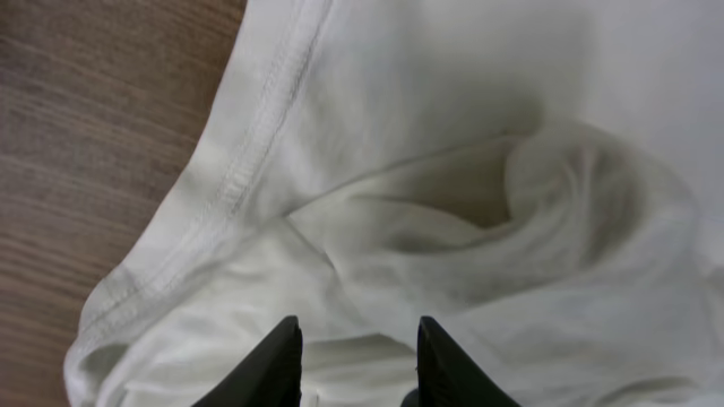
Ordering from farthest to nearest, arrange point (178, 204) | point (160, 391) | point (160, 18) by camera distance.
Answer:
point (160, 391) → point (178, 204) → point (160, 18)

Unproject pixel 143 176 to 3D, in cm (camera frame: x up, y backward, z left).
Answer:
(0.9, -12.0, 7.2)

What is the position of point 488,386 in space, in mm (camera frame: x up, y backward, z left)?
(-30, -61, -21)

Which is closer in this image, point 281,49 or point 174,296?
point 281,49

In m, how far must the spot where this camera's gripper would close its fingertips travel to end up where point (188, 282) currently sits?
0.073

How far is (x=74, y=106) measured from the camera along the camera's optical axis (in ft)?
0.354

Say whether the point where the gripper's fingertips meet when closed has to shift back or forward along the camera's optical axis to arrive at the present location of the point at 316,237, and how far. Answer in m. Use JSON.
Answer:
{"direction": "forward", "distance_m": 0.036}

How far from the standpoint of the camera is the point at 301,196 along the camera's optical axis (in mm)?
127

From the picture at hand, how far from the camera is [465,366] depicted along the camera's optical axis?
67 millimetres

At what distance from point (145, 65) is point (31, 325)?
0.119 m

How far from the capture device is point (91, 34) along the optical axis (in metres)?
0.100

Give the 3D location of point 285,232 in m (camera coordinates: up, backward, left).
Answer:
(-0.010, -0.129, 0.027)

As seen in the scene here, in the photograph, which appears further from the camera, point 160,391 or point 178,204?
point 160,391

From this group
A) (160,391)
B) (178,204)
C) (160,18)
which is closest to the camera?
(160,18)

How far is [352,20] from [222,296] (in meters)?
0.104

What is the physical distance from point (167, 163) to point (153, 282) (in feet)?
0.150

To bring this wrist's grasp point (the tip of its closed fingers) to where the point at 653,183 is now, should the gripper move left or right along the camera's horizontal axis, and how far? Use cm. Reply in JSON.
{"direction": "right", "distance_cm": 11.0}

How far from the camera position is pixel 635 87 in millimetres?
122

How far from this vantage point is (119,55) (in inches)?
4.05

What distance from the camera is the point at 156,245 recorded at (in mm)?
130

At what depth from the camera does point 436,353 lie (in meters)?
0.072

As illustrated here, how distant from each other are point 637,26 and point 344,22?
91mm

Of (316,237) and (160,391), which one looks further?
(160,391)

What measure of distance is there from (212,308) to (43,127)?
7.9 cm

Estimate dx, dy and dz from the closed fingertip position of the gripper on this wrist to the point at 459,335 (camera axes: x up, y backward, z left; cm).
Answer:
(-2.2, -6.0, -4.2)

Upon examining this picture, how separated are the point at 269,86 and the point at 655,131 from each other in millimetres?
135

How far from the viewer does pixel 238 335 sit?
0.468 feet
